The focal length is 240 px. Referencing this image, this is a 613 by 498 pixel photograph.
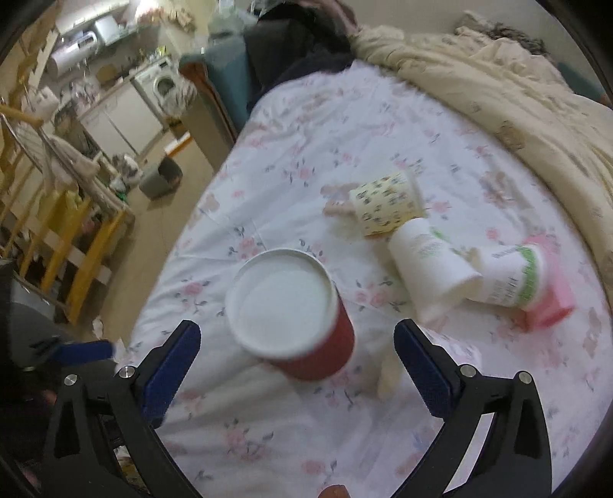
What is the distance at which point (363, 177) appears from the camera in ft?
1.020

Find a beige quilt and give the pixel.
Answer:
(498, 84)

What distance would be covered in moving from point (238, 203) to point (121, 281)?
1.194 meters

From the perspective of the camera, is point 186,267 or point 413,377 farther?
point 186,267

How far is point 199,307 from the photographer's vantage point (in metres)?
0.263

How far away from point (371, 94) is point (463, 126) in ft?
0.711

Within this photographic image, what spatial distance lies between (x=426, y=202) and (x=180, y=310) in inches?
13.36

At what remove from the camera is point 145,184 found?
47.71 inches

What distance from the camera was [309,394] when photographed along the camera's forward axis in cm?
19.4

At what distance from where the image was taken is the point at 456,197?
0.261m

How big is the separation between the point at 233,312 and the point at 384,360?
5.96 inches

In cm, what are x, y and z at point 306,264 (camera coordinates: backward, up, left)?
(-12.6, -0.5, -0.5)

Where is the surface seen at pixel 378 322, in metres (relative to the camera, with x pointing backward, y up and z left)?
(-0.215, -0.066, -0.079)

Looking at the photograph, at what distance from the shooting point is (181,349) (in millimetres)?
88

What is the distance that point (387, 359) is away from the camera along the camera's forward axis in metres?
0.188

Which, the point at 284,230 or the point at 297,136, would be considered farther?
the point at 297,136

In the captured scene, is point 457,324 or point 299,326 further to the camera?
point 457,324

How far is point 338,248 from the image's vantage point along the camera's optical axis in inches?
10.45
